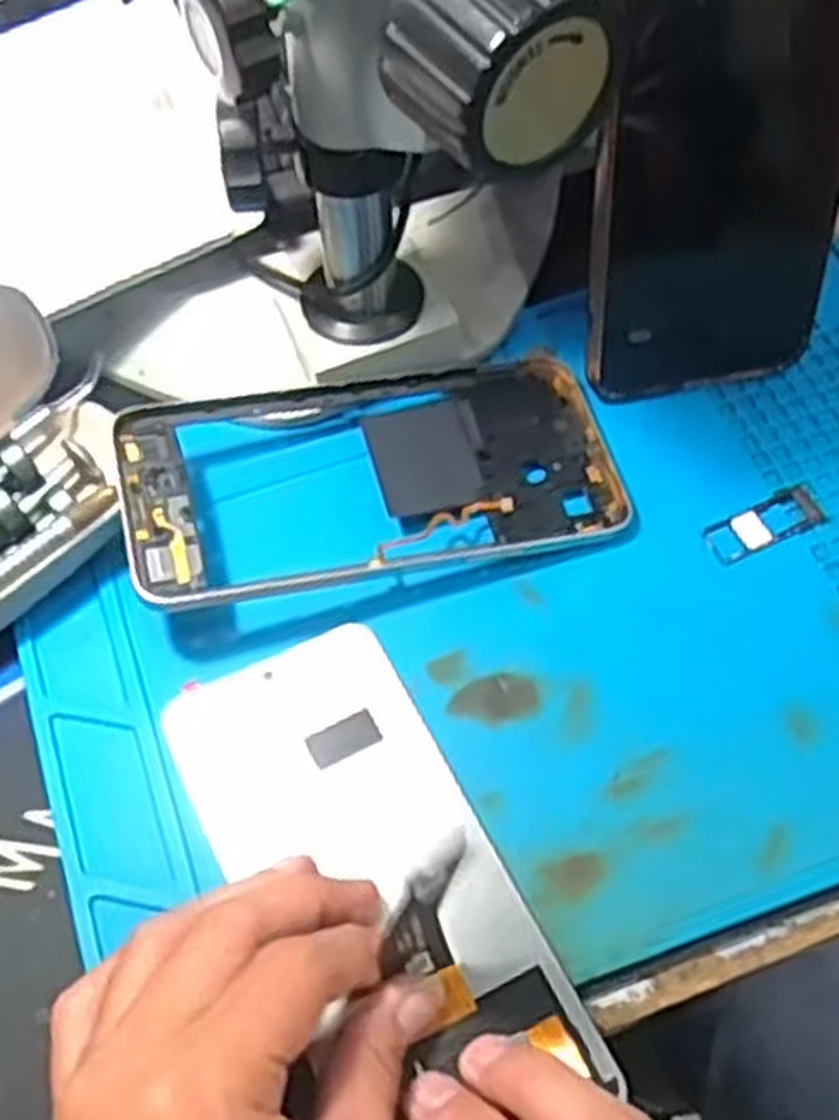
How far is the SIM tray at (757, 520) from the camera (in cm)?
37.5
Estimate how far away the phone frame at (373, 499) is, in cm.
37.9
